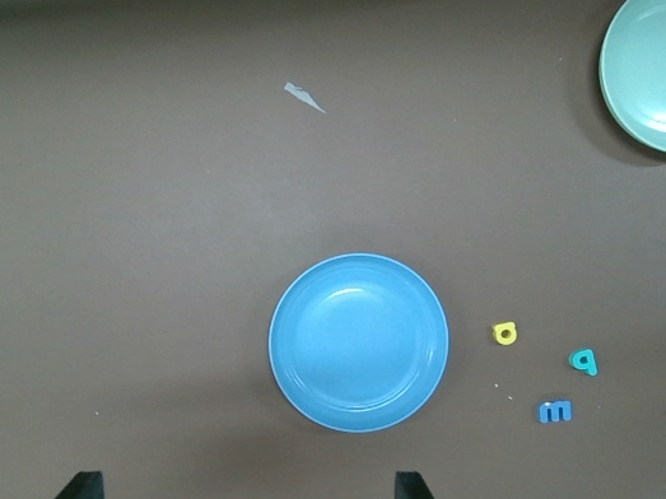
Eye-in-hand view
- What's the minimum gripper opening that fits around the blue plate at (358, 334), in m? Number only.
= 0.197
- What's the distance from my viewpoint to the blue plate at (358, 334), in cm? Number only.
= 55.8
